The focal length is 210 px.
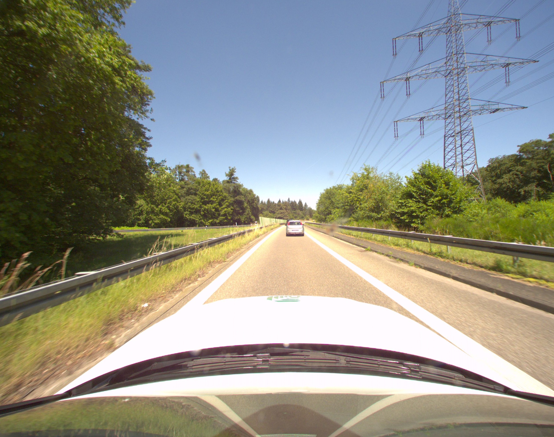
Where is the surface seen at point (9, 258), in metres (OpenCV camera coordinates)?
(-7.35, 1.10, 5.61)

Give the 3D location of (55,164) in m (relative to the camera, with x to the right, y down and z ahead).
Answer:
(-6.41, -1.49, 5.88)

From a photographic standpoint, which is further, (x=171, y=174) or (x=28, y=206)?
(x=171, y=174)

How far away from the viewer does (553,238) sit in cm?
766

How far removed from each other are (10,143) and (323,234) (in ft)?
65.4

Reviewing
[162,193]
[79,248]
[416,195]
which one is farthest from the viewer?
[416,195]

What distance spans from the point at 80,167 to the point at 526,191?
80.9 meters

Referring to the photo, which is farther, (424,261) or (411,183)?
(411,183)

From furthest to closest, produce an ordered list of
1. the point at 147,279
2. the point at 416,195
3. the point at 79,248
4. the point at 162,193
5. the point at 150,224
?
the point at 150,224
the point at 416,195
the point at 79,248
the point at 162,193
the point at 147,279

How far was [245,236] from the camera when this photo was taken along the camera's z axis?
13702 millimetres

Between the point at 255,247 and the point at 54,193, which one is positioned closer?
the point at 54,193

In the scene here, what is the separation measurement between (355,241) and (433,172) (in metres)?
11.8

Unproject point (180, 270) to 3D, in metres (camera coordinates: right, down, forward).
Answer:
(-2.47, 1.31, 5.12)

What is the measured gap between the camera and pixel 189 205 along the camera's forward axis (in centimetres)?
5863

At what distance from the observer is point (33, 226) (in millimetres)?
5956

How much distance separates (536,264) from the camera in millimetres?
4799

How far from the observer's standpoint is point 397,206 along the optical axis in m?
20.8

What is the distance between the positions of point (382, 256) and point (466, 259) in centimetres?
270

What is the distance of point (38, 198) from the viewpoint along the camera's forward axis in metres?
6.15

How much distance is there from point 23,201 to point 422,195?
1002 inches

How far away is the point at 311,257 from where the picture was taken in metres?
8.47

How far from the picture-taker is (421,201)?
19.0m

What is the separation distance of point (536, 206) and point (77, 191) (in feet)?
142
